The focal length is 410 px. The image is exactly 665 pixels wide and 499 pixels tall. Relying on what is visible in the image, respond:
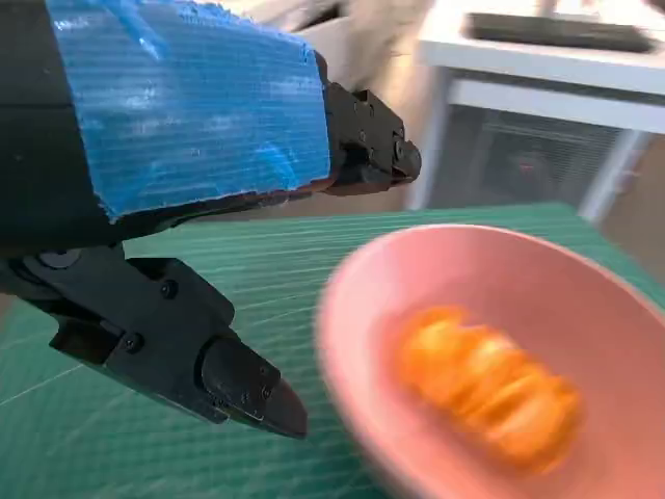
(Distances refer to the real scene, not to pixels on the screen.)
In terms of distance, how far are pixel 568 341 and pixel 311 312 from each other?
0.195 meters

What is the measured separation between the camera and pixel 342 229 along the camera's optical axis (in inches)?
17.55

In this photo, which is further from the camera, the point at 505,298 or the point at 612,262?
the point at 612,262

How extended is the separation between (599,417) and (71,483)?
31.6 cm

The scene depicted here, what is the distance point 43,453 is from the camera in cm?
24.9

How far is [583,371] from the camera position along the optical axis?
26.4cm

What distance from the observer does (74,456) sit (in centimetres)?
24.9

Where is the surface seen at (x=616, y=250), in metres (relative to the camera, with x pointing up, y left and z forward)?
(0.002, -0.308, 0.435)

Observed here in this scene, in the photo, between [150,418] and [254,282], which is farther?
[254,282]

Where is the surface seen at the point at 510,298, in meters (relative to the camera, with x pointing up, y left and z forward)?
(-0.034, -0.132, 0.299)

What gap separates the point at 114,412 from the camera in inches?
10.70

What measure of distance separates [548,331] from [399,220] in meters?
0.212

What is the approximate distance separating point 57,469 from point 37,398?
2.27 inches

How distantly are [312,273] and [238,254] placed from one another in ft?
0.257

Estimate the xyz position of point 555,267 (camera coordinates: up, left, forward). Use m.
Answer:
(-0.011, -0.156, 0.282)

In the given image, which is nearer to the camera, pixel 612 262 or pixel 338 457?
pixel 338 457

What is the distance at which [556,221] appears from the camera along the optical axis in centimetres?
47.4

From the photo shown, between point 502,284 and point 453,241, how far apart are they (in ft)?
0.166

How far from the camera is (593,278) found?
0.881 ft

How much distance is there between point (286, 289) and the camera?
0.371 metres

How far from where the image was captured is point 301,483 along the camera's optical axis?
24.4cm
